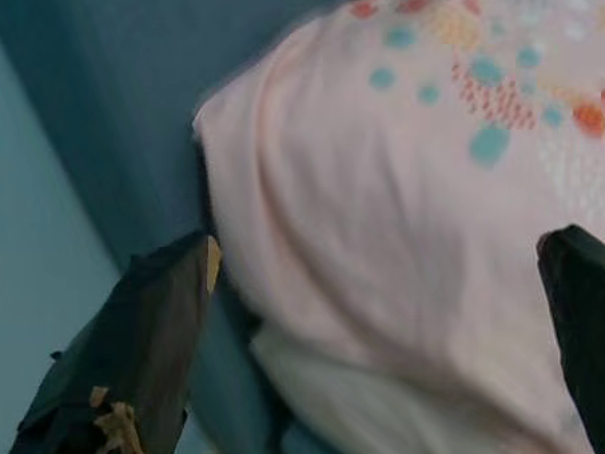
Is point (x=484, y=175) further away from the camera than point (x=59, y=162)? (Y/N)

N

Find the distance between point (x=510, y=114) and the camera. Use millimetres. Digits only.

363

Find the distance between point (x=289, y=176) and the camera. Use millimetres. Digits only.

369

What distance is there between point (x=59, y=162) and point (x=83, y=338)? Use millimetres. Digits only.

363

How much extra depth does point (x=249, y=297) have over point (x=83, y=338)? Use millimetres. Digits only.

345

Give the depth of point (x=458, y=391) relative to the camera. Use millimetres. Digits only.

359

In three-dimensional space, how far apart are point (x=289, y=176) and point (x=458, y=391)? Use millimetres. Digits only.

181

